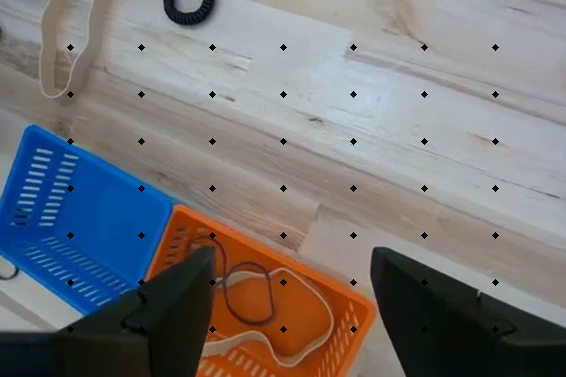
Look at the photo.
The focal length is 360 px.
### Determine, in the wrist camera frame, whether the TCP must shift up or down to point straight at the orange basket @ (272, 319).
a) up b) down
b)

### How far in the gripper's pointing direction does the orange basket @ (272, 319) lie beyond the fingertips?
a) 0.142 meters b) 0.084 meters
a)

